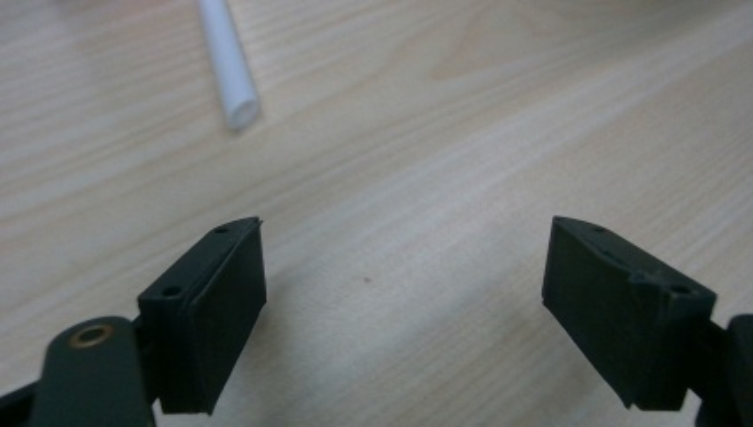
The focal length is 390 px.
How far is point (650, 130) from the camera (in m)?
0.148
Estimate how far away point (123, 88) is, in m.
0.145
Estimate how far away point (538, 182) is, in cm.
13.2
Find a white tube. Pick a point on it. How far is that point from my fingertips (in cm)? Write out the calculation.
Where the fingertips would meet: at (411, 235), depth: about 11.2 cm
White tube: at (238, 96), depth: about 13.7 cm
Forward = object depth - fingertip depth = 13.7 - 11.2 = 2.5 cm
Right of the fingertips: about -5.9 cm
Down from the fingertips: about -4.8 cm
Total distance = sqrt(forward^2 + right^2 + down^2) = sqrt(2.5^2 + (-5.9)^2 + (-4.8)^2) = 8.0 cm
